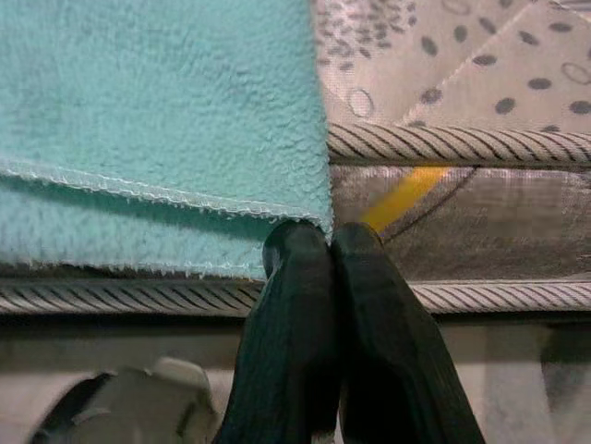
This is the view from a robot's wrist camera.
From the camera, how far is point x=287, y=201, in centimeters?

10 centimeters.

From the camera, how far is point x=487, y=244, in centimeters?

13 centimeters.

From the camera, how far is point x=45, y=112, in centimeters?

9 centimeters.

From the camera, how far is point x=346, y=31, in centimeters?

11 centimeters.

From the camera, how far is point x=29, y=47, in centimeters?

10 centimeters.

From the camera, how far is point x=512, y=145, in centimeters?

11 centimeters.

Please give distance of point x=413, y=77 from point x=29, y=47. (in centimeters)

Somewhere around 11 centimeters.

